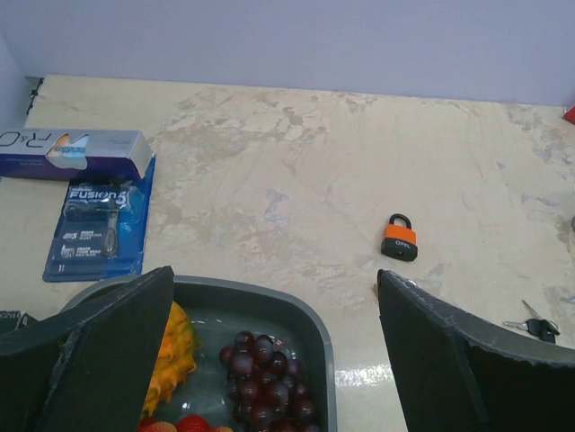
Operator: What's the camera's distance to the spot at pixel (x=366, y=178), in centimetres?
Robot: Approximately 54.8 centimetres
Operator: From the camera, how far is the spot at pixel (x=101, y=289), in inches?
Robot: Approximately 12.7 inches
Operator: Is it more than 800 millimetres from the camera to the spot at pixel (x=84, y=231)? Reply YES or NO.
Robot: NO
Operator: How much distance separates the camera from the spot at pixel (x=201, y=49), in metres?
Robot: Approximately 0.562 metres
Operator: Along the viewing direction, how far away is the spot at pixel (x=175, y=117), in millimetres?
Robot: Approximately 554 millimetres
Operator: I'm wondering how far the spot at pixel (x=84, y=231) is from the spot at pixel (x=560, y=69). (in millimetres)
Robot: Approximately 879 millimetres
